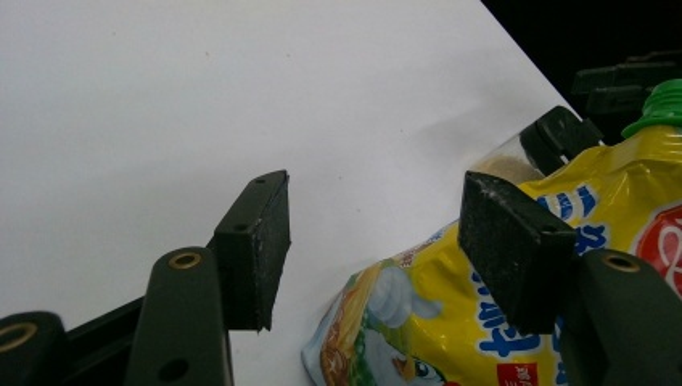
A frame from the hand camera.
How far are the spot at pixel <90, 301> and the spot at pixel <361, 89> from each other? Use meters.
0.267 m
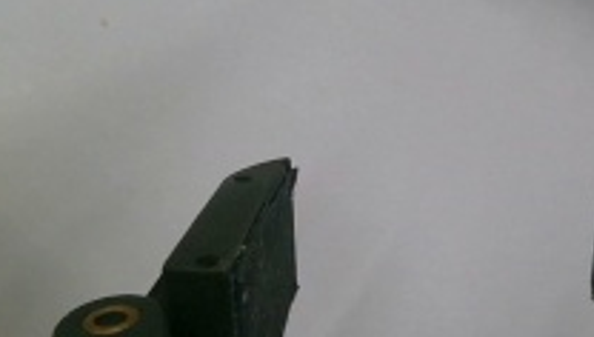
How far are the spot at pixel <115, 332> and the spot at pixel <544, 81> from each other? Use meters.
0.199 m
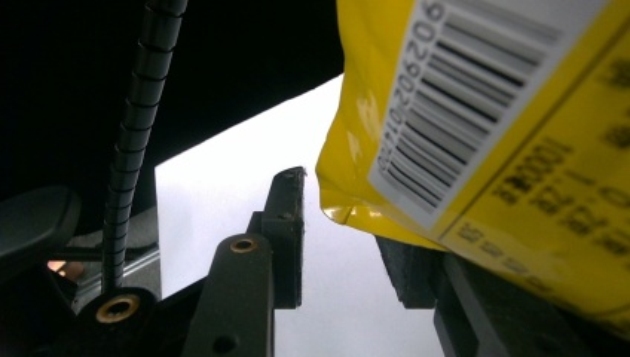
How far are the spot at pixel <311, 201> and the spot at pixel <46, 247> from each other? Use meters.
0.180 m
